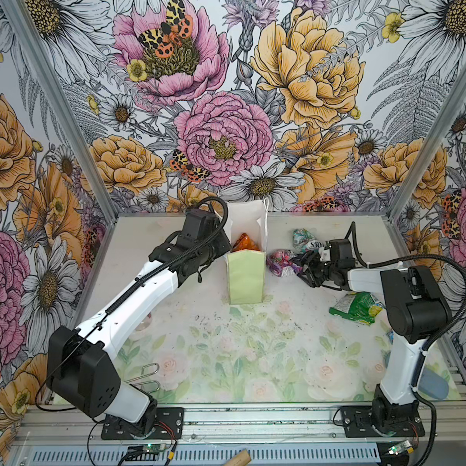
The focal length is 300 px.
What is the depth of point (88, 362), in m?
0.410
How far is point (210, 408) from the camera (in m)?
0.788
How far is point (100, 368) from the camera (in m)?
0.412
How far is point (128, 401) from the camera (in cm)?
57.8
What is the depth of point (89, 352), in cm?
41.6
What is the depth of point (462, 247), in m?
0.899
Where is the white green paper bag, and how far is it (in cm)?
(247, 268), 81.0 cm
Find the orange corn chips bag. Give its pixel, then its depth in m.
(244, 242), 0.990 m
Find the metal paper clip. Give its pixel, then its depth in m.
(135, 380), 0.826 m
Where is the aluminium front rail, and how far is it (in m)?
(277, 425), 0.769 m
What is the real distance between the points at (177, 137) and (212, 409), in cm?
84.5
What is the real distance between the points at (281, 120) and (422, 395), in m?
0.907
